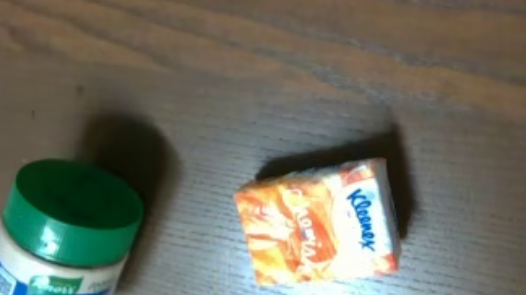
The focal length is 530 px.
Operator: If the orange packet at [317, 213] were spun around to face directly toward the green-lidded jar, which side of the picture would it be facing, left or right?
Robot: Left.
Operator: Would pushing the green-lidded jar to the left, as seen from the camera, move it toward the orange packet at [317, 213]?
Robot: No.
